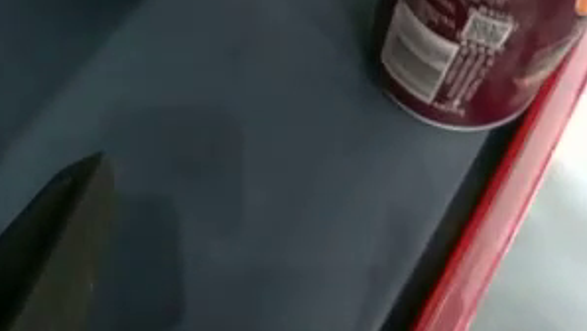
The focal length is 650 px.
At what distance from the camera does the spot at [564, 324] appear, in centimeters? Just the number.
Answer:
116.2
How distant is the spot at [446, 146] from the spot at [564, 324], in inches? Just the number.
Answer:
42.4
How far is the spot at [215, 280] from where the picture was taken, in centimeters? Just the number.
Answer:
19.9
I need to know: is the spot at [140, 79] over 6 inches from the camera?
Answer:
yes
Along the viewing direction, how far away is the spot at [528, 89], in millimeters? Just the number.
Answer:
210
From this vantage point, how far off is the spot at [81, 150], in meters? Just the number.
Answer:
0.213
